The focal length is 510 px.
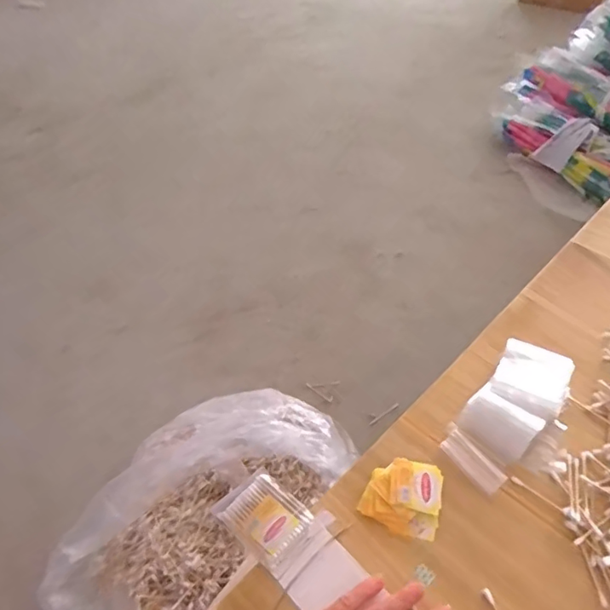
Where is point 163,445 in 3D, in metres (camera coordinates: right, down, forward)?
(-0.272, 0.271, 0.979)

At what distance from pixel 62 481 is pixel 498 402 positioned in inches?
46.31

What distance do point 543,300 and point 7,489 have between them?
4.314 feet

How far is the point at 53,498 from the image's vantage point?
1.286 meters

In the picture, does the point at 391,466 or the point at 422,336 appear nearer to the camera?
the point at 391,466

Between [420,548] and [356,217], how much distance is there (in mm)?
1184

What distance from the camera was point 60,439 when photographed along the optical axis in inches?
50.27

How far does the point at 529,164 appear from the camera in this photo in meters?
1.519

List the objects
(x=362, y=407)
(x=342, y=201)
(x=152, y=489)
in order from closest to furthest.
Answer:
(x=152, y=489)
(x=362, y=407)
(x=342, y=201)

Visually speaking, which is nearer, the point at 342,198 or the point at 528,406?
the point at 528,406

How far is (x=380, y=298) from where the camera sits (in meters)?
1.270

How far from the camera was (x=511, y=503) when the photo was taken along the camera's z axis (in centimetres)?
46.5

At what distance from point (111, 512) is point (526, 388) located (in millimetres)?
702

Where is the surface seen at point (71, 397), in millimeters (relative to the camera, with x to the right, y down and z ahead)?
(-580, 229, 1264)

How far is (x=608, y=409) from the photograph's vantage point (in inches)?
20.00

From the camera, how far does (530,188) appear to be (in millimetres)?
1486

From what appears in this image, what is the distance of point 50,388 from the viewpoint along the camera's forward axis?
4.286ft

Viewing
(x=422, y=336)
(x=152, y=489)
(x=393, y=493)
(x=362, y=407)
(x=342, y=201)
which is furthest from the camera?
(x=342, y=201)

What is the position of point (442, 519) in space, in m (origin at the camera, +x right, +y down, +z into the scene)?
(0.126, 0.197, 0.468)

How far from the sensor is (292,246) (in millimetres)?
1485

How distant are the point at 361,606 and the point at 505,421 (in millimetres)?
212

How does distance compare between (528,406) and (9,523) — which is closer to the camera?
(528,406)

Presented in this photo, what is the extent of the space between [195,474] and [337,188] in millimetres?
1019
